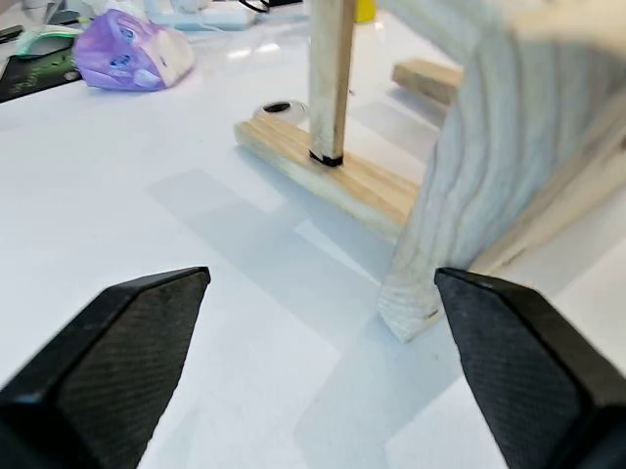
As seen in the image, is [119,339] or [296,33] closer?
[119,339]

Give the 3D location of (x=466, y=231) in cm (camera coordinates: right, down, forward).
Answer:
(4.8, -0.8, 9.6)

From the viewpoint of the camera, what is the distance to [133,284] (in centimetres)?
6.9

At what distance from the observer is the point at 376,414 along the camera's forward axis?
13.0 cm

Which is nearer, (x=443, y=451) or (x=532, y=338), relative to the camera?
(x=532, y=338)

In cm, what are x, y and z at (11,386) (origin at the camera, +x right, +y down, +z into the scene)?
(-4.7, 2.0, 4.4)

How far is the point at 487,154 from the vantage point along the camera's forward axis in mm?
84

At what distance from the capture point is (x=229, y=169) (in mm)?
255

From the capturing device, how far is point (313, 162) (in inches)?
8.50

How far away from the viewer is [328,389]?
0.138 m

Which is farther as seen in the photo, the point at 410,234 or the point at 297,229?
the point at 297,229

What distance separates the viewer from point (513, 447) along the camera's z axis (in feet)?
0.199

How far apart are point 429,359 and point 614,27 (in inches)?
5.08

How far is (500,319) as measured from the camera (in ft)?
0.214

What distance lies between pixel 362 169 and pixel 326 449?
0.546 feet

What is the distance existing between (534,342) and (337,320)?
4.29 inches

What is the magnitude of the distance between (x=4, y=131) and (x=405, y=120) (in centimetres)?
45.1

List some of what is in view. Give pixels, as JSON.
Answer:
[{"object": "small round disc", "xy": [276, 107]}, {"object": "thin crossbar", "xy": [331, 73]}]
